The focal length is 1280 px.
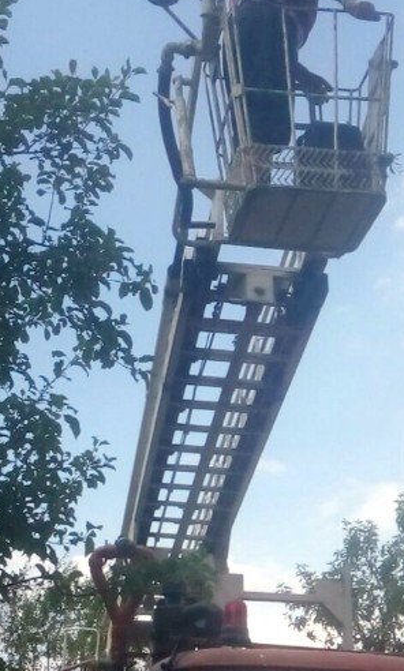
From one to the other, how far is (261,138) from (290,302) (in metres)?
0.98

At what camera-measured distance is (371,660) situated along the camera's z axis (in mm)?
5060

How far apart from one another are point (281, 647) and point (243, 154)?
2.97 metres

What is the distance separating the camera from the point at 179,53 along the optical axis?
7.99 meters

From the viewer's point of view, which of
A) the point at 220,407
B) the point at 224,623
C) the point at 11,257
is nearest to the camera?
the point at 224,623

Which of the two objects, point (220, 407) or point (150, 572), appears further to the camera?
point (220, 407)

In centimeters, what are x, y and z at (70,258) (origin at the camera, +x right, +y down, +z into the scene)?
(-73, -42, 714)

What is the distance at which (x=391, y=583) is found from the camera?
2808cm

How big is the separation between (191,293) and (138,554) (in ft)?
5.17

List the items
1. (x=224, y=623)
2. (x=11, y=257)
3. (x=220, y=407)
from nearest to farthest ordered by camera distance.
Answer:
(x=224, y=623) < (x=11, y=257) < (x=220, y=407)

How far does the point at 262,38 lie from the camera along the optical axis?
7580 millimetres

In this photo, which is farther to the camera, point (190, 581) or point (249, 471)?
point (249, 471)

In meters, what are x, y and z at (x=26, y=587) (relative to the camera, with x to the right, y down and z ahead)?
(-0.95, 1.36, 6.88)

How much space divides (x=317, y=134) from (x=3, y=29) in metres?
1.83

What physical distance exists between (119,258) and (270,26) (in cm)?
166

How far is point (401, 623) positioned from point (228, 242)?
64.5 feet

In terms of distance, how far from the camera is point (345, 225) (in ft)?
23.5

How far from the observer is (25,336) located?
701 cm

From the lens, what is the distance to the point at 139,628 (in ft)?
25.8

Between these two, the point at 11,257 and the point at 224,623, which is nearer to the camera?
the point at 224,623

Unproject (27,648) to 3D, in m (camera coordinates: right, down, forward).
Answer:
(-1.19, 2.14, 8.67)

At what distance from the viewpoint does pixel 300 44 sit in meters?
7.79

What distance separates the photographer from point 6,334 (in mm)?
6908
